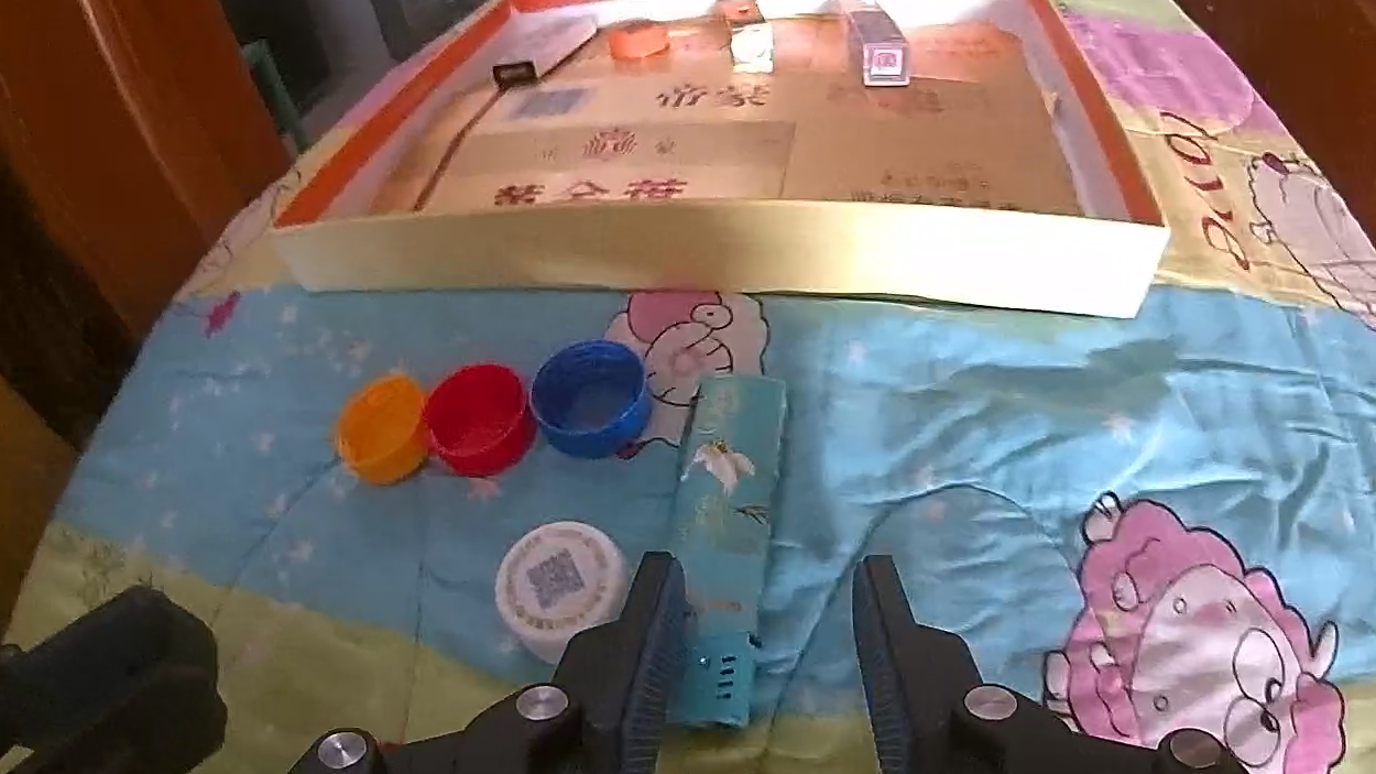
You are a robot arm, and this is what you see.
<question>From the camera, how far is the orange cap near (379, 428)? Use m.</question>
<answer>approximately 0.165 metres</answer>
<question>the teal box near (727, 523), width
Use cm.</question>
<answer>approximately 2.0 centimetres</answer>
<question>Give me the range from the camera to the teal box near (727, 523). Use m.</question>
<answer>approximately 0.141 metres</answer>
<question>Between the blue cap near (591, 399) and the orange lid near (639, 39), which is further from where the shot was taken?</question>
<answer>the orange lid</answer>
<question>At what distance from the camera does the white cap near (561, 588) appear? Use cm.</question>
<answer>approximately 13.1 centimetres</answer>
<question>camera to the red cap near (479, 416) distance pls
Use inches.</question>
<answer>approximately 6.7 inches</answer>
